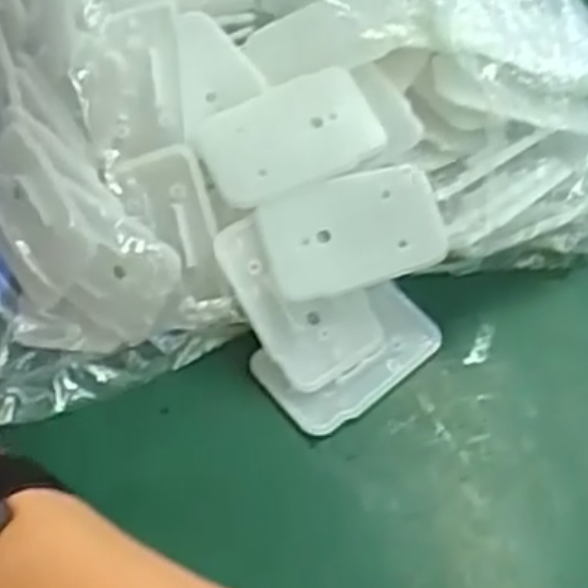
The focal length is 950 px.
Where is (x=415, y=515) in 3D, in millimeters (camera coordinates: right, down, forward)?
(42, 76, 338)

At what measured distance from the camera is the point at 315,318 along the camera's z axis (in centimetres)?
36.3

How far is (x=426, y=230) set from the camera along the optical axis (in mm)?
361

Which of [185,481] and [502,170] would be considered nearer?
[185,481]

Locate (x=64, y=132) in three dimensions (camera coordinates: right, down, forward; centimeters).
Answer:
(-9.1, -6.4, 37.3)

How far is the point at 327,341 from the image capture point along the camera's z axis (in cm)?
36.4

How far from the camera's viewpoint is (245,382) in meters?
0.369

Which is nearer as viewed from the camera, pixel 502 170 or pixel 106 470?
pixel 106 470

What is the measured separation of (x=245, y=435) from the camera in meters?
0.355

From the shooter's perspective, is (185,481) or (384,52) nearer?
(185,481)

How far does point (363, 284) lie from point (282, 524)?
0.303ft

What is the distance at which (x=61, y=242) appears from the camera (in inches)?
14.12

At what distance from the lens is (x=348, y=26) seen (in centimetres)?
36.9

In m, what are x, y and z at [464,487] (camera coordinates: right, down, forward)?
(0.060, 0.068, 0.345)

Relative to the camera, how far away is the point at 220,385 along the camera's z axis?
36.8cm

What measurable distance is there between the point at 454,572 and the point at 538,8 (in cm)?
22.8

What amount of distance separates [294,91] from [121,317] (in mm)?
111

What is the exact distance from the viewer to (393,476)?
1.143 ft

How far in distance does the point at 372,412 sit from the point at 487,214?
8.7 centimetres

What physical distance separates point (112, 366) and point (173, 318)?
0.103 ft

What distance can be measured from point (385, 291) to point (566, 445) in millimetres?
87
